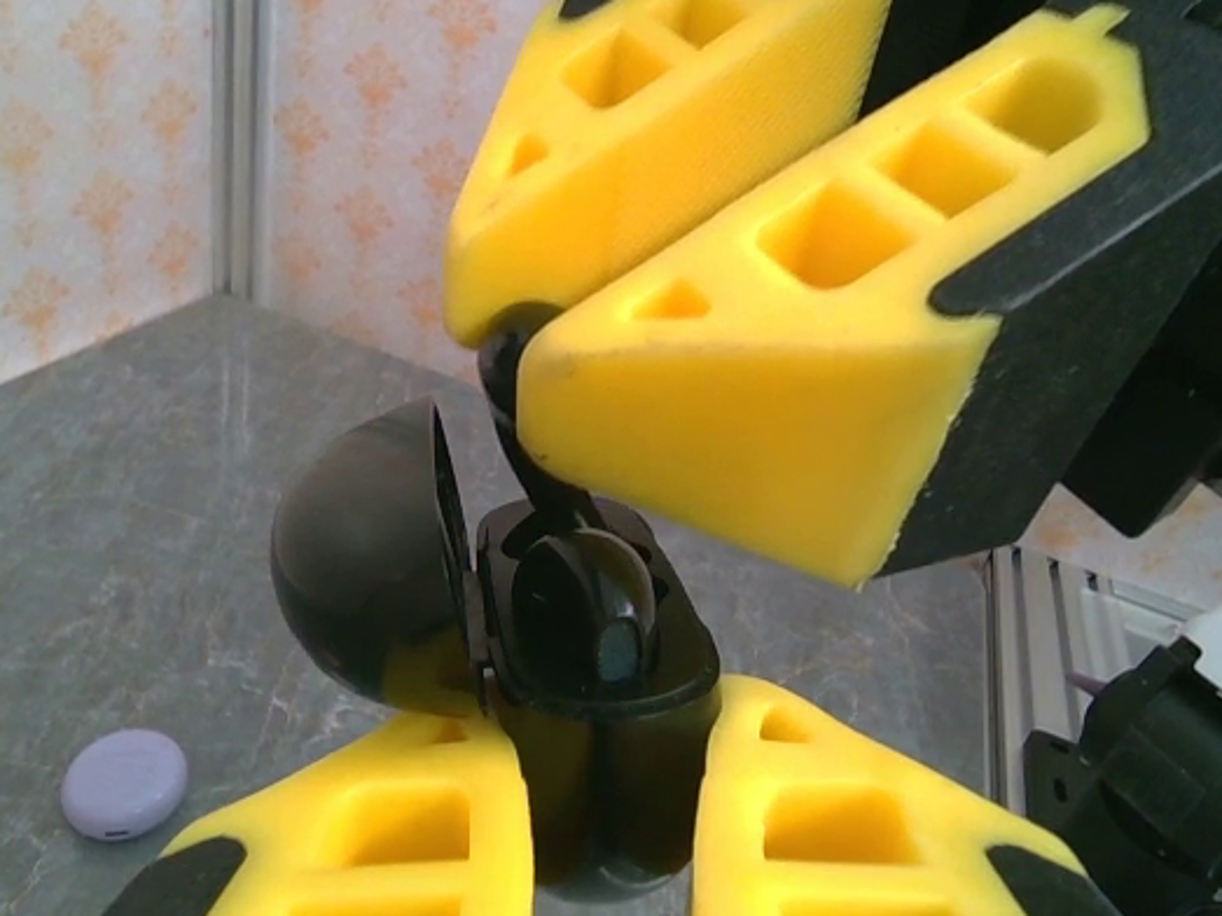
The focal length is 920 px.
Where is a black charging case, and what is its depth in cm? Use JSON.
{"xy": [587, 655], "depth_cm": 7.5}
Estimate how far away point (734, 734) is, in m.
0.07
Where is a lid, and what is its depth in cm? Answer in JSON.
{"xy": [353, 559], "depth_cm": 7.2}
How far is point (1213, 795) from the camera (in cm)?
37.0
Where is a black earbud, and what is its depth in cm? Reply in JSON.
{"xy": [540, 487], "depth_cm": 9.9}
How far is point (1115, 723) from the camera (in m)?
0.40
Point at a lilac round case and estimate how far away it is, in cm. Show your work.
Position in the image: (127, 783)
Opposite edges: (125, 730), (125, 840)
Size in pixels = 840 - 730 = 110 px
Actual size ~ 4.7 cm
Distance from the camera = focal length * actual size / size in pixels = 920 * 4.7 / 110 = 39.3 cm
